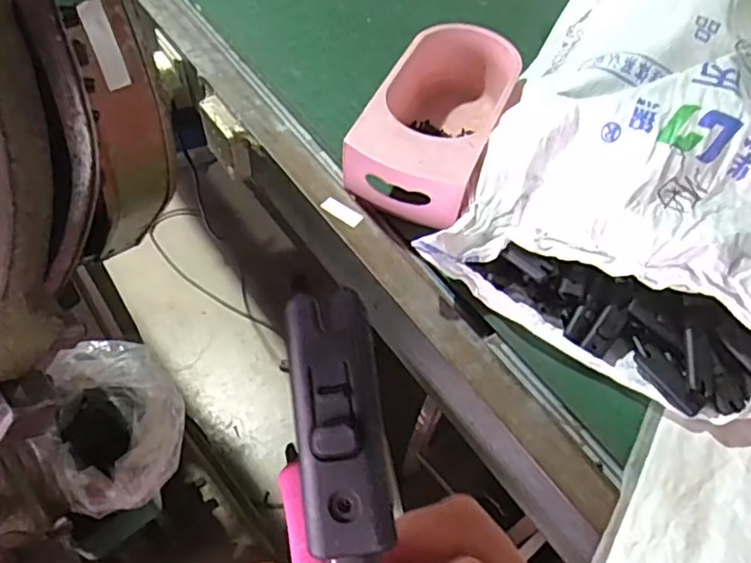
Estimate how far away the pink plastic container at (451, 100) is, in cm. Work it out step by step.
Opposite edges: (469, 24), (388, 212)
True size ~ 26.5 cm
Size in the image = sqrt((469 - 388)**2 + (212 - 24)**2) = 205 px
Focal length ~ 610 px
Distance = focal length * true size / size in the image = 610 * 26.5 / 205 = 78.9 cm
